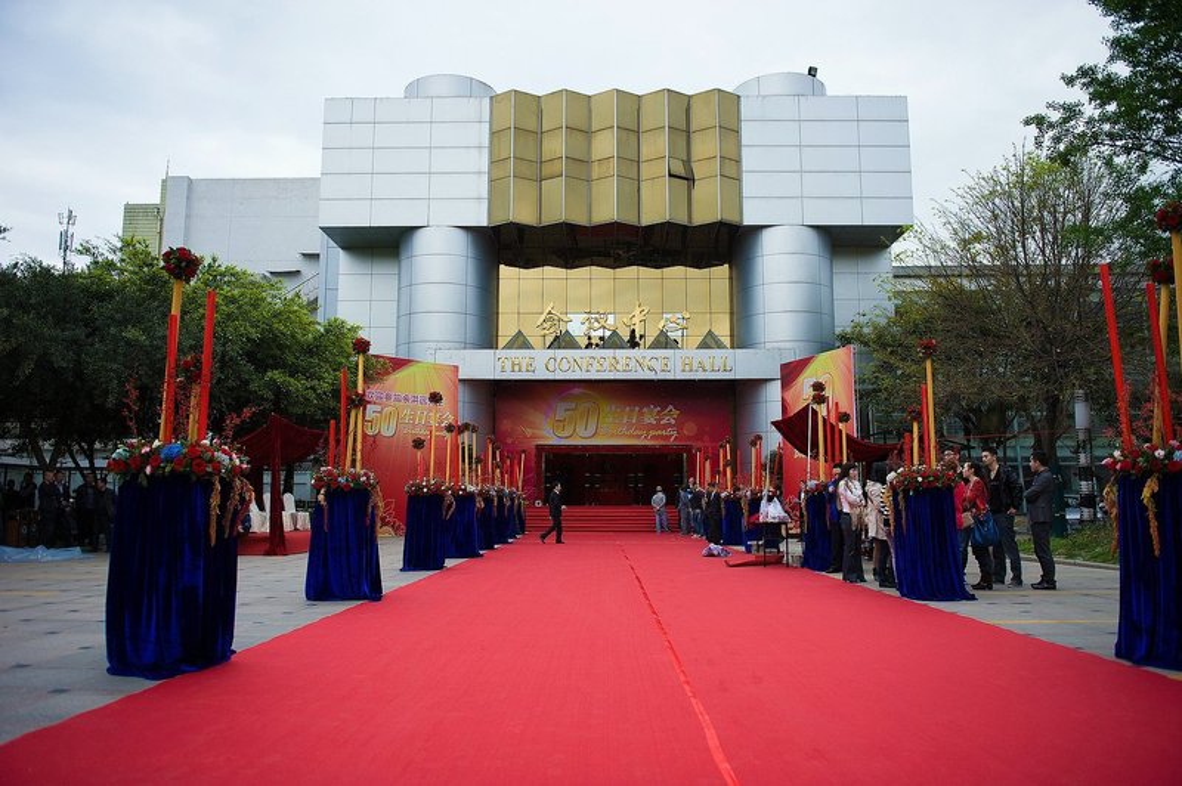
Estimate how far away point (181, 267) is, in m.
5.125
